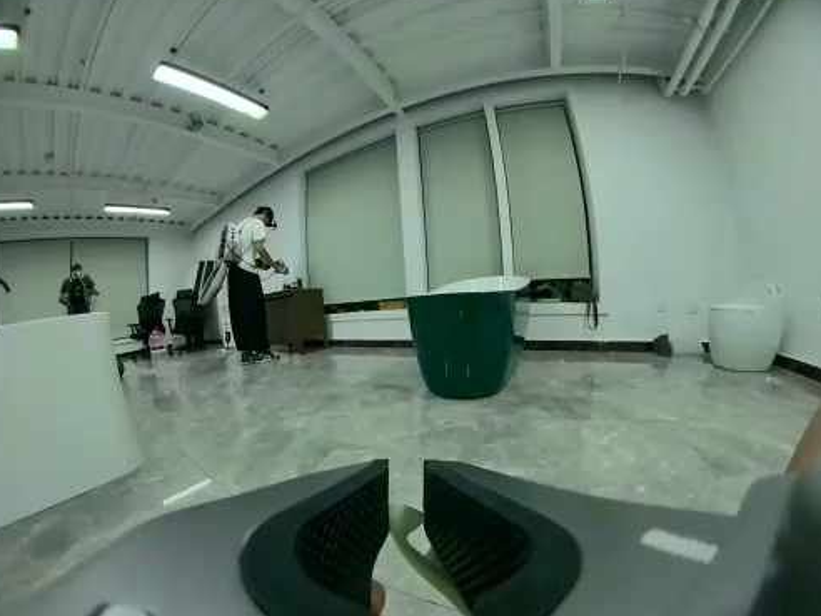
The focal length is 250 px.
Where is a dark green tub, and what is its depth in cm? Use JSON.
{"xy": [464, 341], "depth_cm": 107.7}
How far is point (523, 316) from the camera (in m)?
1.381
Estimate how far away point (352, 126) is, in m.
2.386
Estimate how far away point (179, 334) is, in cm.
351.4
